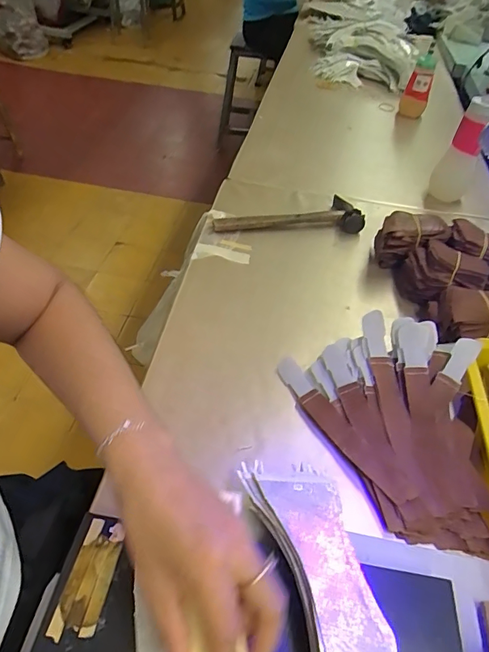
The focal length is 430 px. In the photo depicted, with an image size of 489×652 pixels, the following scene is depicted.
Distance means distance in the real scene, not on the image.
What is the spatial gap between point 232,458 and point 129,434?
0.16 meters

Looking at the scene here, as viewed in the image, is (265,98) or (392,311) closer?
(392,311)

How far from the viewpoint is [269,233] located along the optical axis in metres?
0.69

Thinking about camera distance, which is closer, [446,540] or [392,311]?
[446,540]

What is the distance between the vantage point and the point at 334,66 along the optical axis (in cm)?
124.3

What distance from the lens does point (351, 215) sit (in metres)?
0.70

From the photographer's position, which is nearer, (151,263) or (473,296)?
(473,296)

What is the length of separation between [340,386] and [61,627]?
32.1 centimetres

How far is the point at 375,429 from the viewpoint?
1.442 ft

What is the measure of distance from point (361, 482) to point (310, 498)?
0.08 meters

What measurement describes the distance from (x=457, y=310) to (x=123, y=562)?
0.45m

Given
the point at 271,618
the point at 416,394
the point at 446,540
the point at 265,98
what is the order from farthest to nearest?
the point at 265,98, the point at 416,394, the point at 446,540, the point at 271,618

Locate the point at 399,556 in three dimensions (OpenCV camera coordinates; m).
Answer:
(0.133, 0.197, 0.369)

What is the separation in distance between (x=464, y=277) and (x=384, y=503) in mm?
319

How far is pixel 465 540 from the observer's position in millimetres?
388

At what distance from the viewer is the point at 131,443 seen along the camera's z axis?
294mm

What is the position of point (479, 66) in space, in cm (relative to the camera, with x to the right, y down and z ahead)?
(69.8, -77.3, 128.8)

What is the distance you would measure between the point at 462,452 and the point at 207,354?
292 mm

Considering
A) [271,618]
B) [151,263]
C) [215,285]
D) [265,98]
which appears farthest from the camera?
[151,263]

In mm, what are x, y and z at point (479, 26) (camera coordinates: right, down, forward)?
(856, -1094, 1579)

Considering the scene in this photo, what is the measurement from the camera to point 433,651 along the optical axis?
0.32m

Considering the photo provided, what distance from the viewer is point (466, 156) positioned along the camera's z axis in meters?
0.78

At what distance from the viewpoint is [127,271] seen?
1.67 meters
